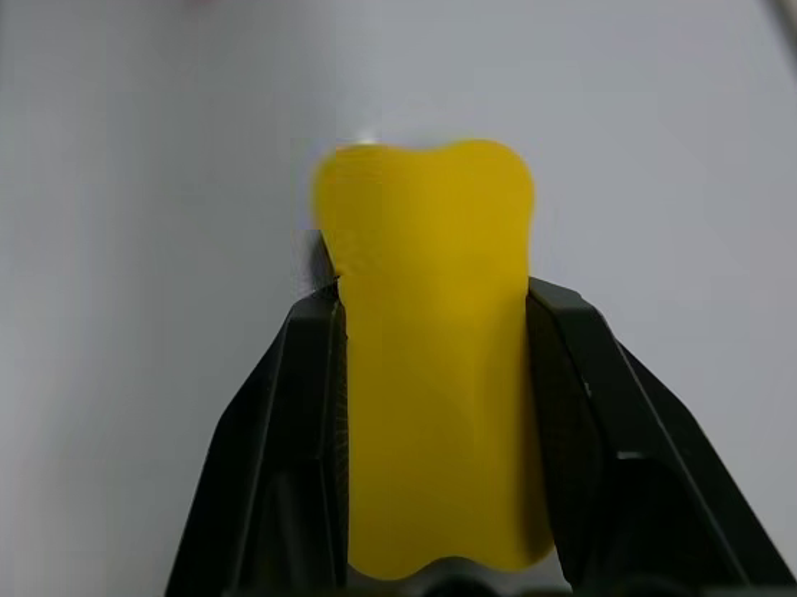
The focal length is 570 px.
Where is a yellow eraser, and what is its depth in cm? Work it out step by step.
Position in the image: (430, 353)
Opposite edges: (421, 149), (443, 556)
Size in the image = √((443 − 421)² + (556 − 149)²) = 408 px
True size ≈ 6.4 cm
Distance = focal length × true size ÷ size in the image = 570 × 6.4 ÷ 408 = 8.9 cm
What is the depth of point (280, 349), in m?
0.077
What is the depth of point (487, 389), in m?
0.085
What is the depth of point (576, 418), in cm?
6.8
